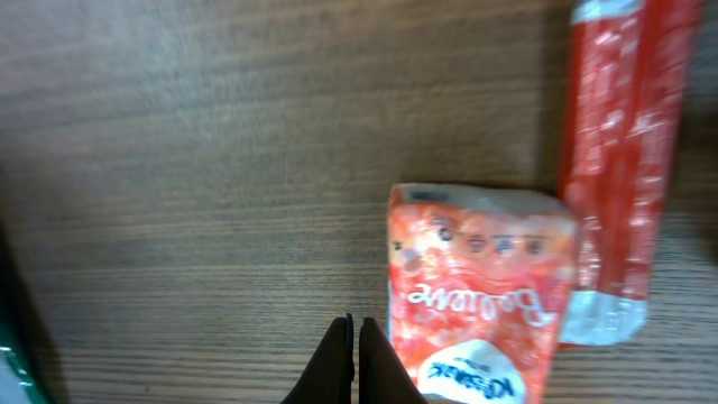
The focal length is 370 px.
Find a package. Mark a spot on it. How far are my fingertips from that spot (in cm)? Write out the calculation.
Where the fingertips would meet: at (354, 335), depth ≈ 9.5 cm
Package: at (482, 240), depth ≈ 10.3 cm
Ahead = object depth - fingertip depth = 10.3 - 9.5 = 0.8 cm
Right of the fingertips ≈ 3.6 cm
Down from the fingertips ≈ -2.4 cm
Distance = sqrt(ahead^2 + right^2 + down^2) = sqrt(0.8^2 + 3.6^2 + (-2.4)^2) = 4.4 cm
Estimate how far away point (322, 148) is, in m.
0.13
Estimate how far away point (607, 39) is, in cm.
9.7
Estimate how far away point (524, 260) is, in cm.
10.3
